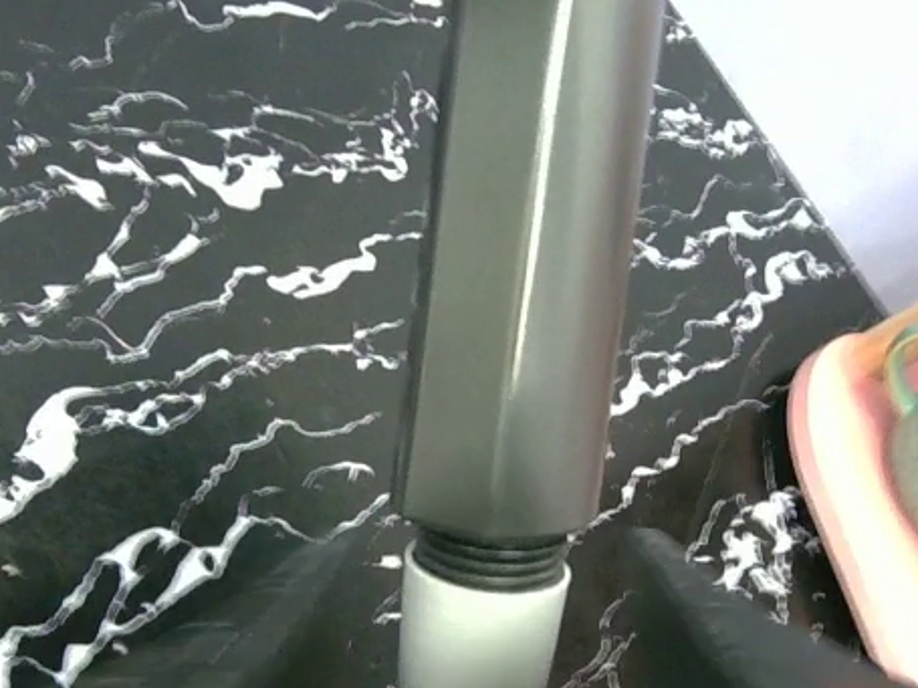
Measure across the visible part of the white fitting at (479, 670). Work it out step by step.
Actual span ≈ 2.0 cm
Opposite edges: (400, 660), (548, 679)
Span in pixels = √((548 - 400)² + (679 - 660)²) = 149 px
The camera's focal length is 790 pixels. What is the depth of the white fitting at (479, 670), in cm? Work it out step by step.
Depth = focal length · actual span / span in pixels = 790 · 2.0 / 149 = 10.6 cm
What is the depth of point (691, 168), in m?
0.516
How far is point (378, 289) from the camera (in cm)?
34.5
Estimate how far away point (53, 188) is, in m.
0.288
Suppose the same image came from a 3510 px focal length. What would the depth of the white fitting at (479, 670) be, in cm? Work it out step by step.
Depth = focal length · actual span / span in pixels = 3510 · 2.0 / 149 = 47.1 cm
